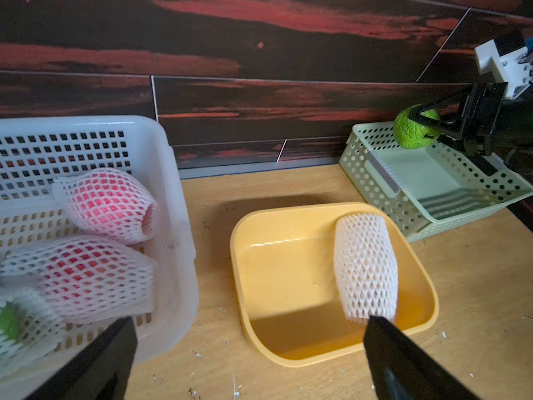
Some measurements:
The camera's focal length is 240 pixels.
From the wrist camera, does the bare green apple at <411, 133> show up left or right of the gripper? right
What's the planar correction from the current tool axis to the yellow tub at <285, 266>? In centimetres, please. right 5.5 centimetres; down 15.0 centimetres
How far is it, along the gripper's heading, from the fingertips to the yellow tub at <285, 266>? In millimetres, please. 196 millimetres
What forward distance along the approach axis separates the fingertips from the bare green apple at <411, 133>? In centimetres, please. 32.0 centimetres
